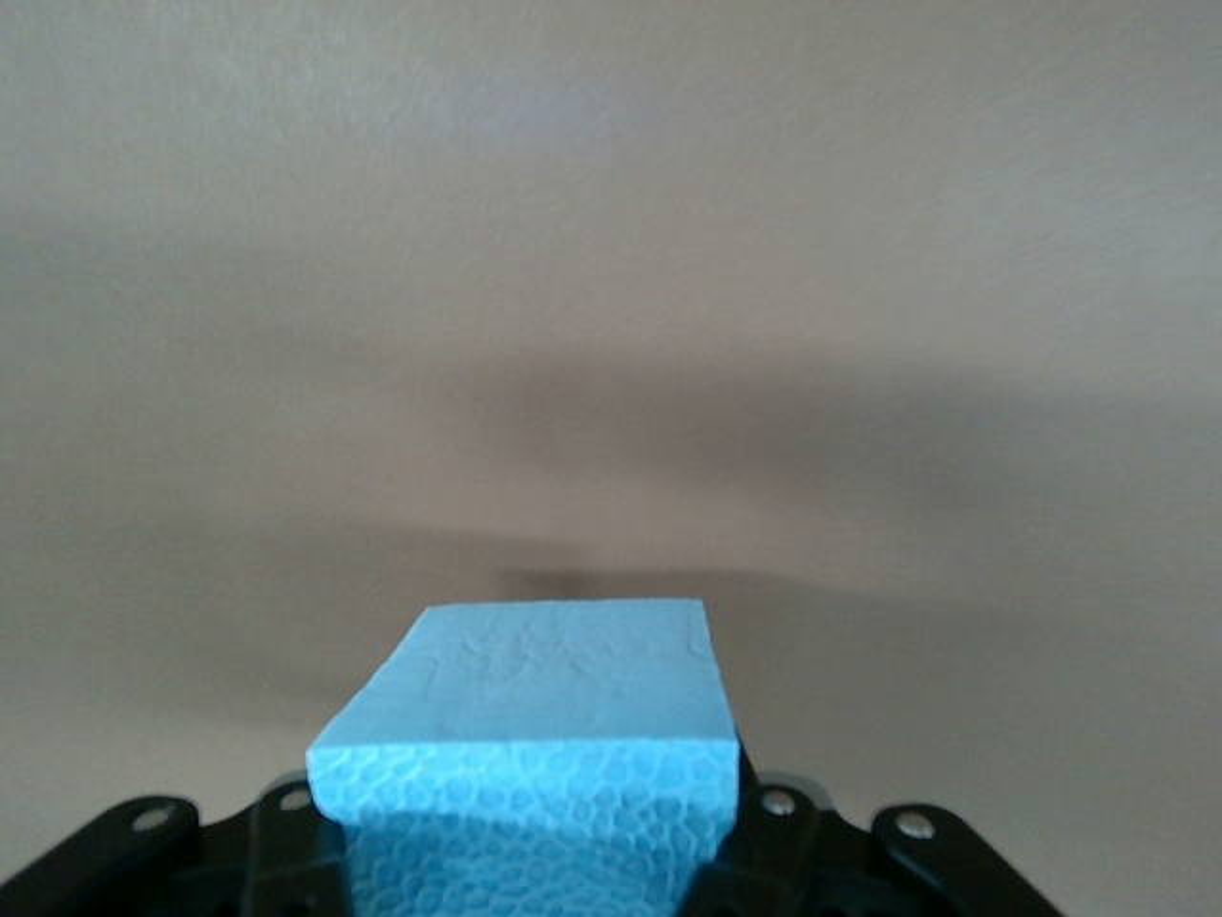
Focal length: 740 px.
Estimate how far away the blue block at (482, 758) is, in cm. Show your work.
Actual size: about 6.2 cm
Edge pixels: (308, 758), (736, 758)
Size in pixels = 736 - 308 = 428 px
Distance from the camera = focal length * actual size / size in pixels = 740 * 6.2 / 428 = 10.7 cm
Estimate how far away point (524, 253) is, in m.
0.179
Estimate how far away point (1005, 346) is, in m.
0.186
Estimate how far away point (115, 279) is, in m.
0.180
